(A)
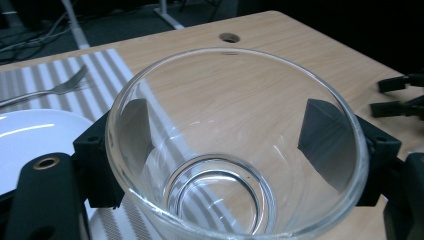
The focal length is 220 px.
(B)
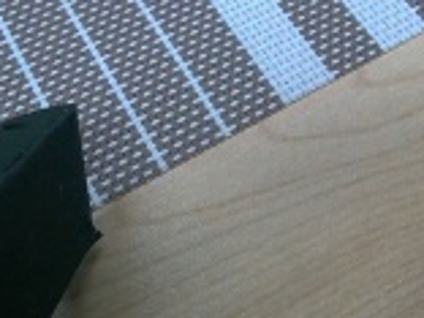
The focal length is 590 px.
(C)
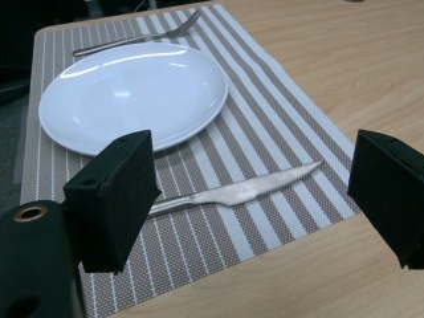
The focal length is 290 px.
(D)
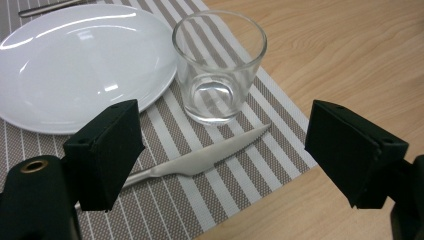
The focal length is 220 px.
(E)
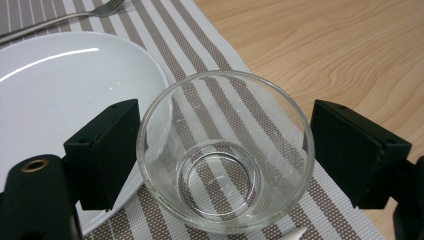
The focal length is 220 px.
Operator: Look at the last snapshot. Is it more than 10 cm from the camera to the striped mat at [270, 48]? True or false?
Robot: true
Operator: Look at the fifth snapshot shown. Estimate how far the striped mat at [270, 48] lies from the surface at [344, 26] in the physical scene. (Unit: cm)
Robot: I'd say 10.4 cm.
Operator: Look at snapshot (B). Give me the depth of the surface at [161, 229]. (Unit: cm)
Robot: Looks like 10.2 cm.
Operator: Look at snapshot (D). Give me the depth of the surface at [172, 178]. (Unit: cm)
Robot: It's about 19.2 cm away.
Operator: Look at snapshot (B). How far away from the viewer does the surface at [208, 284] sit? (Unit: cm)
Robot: About 9.8 cm from the camera.
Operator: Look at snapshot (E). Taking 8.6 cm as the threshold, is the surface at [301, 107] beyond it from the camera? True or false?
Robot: true
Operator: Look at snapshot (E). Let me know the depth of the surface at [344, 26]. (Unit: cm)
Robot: 26.1 cm from the camera.
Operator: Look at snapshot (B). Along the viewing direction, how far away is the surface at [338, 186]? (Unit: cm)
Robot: Depth: 10.2 cm.
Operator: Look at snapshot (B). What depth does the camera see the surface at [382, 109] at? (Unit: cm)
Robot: Maybe 10.8 cm.
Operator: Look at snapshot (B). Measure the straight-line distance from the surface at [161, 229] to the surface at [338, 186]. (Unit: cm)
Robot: Just about 3.2 cm.
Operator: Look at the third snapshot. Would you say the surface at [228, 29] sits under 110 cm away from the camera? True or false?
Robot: true
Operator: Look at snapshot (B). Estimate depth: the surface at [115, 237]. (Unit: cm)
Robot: 10.3 cm from the camera.
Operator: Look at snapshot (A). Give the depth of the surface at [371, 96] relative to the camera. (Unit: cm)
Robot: It's roughly 40.2 cm from the lens.
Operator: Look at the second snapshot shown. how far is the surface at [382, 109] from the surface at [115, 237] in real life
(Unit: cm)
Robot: Best guess: 5.3 cm.
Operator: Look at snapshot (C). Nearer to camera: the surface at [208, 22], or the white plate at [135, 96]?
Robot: The white plate at [135, 96] is the nearer one.
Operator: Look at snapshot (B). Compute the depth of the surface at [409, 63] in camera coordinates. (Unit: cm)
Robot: Roughly 11.1 cm.
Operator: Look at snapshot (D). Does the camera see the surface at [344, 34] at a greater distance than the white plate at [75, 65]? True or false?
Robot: true
